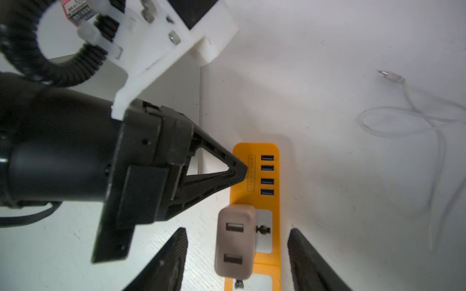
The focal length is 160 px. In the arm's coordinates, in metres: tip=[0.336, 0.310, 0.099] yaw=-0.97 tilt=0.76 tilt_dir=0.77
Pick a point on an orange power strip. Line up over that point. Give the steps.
Orange power strip: at (239, 196)
Going straight down, the gripper lands at: (241, 226)
Gap right in the picture: about -0.003 m
Gap up in the picture: about 0.022 m
Picture right, in the arm's axes = (cos(yaw), sin(yaw)) = (cos(-0.97), sin(-0.97)) = (0.565, -0.825)
Picture up, in the arm's axes = (-sin(yaw), cos(yaw)) = (0.825, 0.565)
Move = gap right * picture right + gap up * picture up = -0.003 * (0.565, -0.825) + 0.022 * (0.825, 0.565) = (0.016, 0.015) m
Target = tip + move = (0.336, 0.310) + (0.016, 0.015) = (0.352, 0.325) m
Distance to move = sqrt(0.016^2 + 0.015^2) = 0.022 m
Already lined up (within 0.02 m)? 0.022 >= 0.02, so no
